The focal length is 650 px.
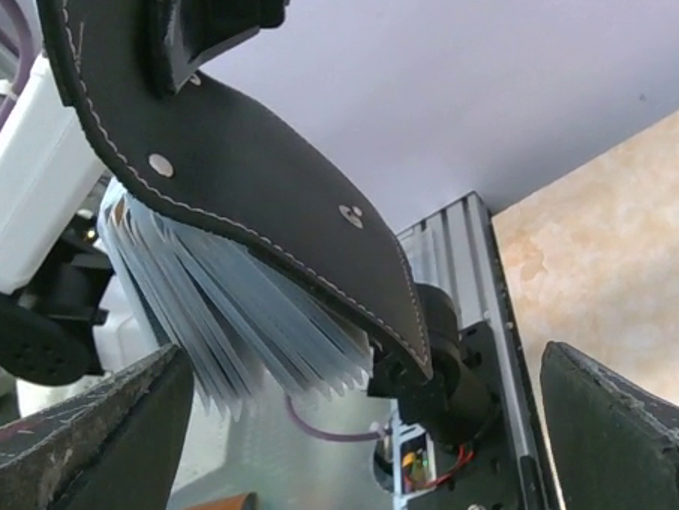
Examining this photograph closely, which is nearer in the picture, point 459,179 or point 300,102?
point 300,102

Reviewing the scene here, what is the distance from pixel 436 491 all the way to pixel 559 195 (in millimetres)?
331

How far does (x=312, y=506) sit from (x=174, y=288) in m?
0.52

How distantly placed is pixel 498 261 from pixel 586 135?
18.8 centimetres

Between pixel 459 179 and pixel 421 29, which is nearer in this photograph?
pixel 421 29

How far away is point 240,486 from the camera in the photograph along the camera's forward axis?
70.0 cm

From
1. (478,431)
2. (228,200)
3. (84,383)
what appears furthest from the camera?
(478,431)

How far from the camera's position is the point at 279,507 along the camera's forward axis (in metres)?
0.64

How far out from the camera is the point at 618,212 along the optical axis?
23.50 inches

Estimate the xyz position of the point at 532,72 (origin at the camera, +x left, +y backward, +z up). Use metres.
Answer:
(-0.207, -0.680, 0.194)

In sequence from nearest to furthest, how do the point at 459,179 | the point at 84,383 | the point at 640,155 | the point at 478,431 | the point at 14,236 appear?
1. the point at 14,236
2. the point at 84,383
3. the point at 478,431
4. the point at 640,155
5. the point at 459,179

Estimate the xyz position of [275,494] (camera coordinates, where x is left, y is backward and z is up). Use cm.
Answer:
(6.4, -65.4, -24.1)

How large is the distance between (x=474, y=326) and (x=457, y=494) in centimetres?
17.0

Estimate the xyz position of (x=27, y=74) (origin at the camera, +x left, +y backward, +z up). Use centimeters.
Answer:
(17.1, -37.0, 10.0)

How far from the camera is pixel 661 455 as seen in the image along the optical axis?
83mm

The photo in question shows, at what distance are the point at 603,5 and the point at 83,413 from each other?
2.190 ft

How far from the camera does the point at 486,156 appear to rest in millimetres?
748

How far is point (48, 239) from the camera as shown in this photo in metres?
0.42

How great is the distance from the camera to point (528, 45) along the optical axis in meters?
0.66

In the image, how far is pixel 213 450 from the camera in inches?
30.21

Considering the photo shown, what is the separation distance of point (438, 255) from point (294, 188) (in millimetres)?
580

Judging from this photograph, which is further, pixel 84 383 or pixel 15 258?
pixel 84 383

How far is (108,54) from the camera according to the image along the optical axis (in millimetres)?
132
